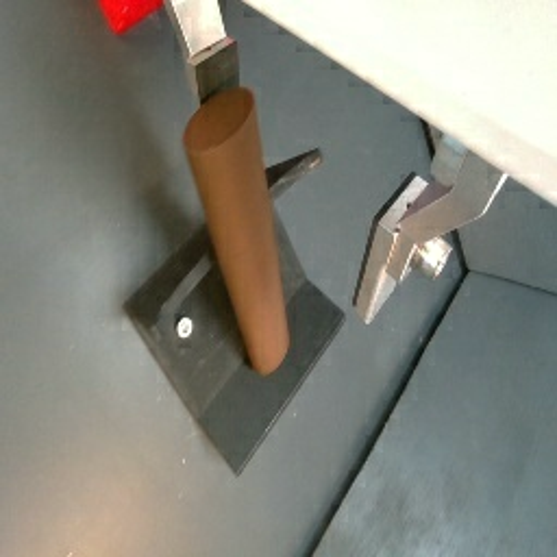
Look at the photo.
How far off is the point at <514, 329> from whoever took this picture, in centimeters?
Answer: Looks like 38.4cm.
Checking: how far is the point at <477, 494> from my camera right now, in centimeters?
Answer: It's roughly 31.4cm from the lens.
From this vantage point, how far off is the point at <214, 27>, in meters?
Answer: It's 0.135m away.
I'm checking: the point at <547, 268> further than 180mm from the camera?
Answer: yep
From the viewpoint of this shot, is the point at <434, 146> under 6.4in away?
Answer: nope
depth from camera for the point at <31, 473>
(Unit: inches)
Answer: Looks like 7.4in.
